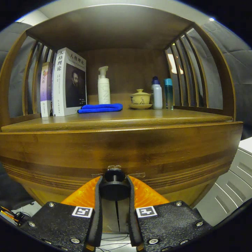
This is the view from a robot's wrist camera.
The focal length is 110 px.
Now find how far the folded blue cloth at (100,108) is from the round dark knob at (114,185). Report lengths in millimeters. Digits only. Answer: 284
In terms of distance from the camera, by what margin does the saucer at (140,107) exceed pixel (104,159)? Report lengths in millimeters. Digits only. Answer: 234
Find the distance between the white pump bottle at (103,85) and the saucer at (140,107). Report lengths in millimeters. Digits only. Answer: 155
